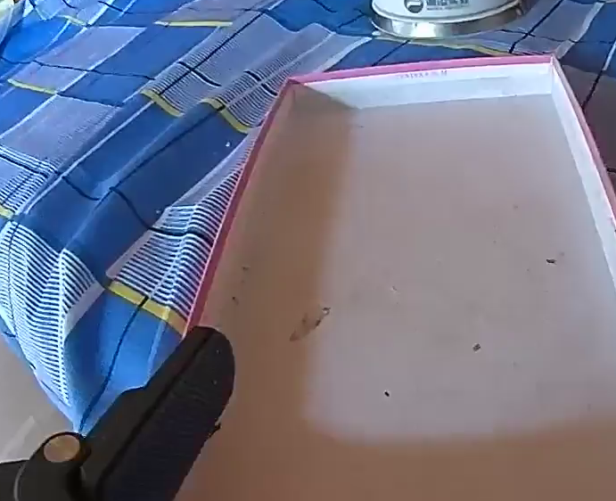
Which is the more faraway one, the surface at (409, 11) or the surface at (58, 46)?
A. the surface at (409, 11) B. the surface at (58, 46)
B. the surface at (58, 46)
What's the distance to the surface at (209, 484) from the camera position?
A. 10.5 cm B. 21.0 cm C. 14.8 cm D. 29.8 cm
B. 21.0 cm
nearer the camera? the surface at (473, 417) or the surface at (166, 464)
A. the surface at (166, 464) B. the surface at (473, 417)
A. the surface at (166, 464)
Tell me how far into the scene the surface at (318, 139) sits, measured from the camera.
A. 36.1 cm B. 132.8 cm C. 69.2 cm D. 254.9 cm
A. 36.1 cm
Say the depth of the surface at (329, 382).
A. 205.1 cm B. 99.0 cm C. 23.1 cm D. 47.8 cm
C. 23.1 cm
